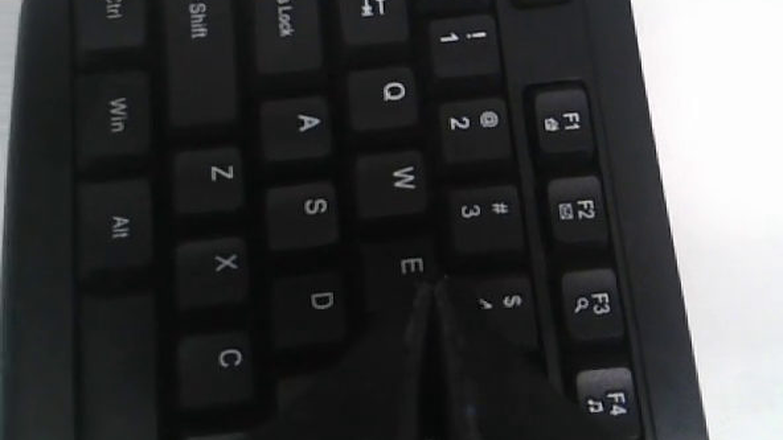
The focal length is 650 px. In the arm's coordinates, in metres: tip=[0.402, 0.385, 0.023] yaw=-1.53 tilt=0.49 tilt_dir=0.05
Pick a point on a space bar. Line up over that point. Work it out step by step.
Space bar: at (119, 428)
Going straight down, the gripper lands at: (428, 351)
Offset right in the picture ≈ -0.060 m
Offset up in the picture ≈ -0.015 m
Picture right, in the arm's axes = (cos(yaw), sin(yaw)) = (cos(-1.53), sin(-1.53)) = (0.041, -0.999)
Picture up, in the arm's axes = (-sin(yaw), cos(yaw)) = (0.999, 0.041)
Move = offset right × picture right + offset up × picture up = -0.060 × (0.041, -0.999) + (-0.015) × (0.999, 0.041) = (-0.017, 0.059) m
Target = tip + move = (0.402, 0.385) + (-0.017, 0.059) = (0.385, 0.444) m
Length of the move = √((-0.017)² + 0.059²) = 0.061 m
Lined up to begin with (within 0.02 m)? 0.061 ≥ 0.02, so no
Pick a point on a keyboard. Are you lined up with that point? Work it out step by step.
Keyboard: at (271, 131)
Going straight down, the gripper lands at: (428, 351)
Offset right in the picture ≈ -0.033 m
Offset up in the picture ≈ 0.045 m
Picture right, in the arm's axes = (cos(yaw), sin(yaw)) = (cos(-1.53), sin(-1.53)) = (0.041, -0.999)
Picture up, in the arm's axes = (-sin(yaw), cos(yaw)) = (0.999, 0.041)
Move = offset right × picture right + offset up × picture up = -0.033 × (0.041, -0.999) + 0.045 × (0.999, 0.041) = (0.044, 0.035) m
Target = tip + move = (0.402, 0.385) + (0.044, 0.035) = (0.446, 0.420) m
Length of the move = √(0.044² + 0.035²) = 0.056 m
Lined up (within 0.02 m)? 0.056 ≥ 0.02, so no
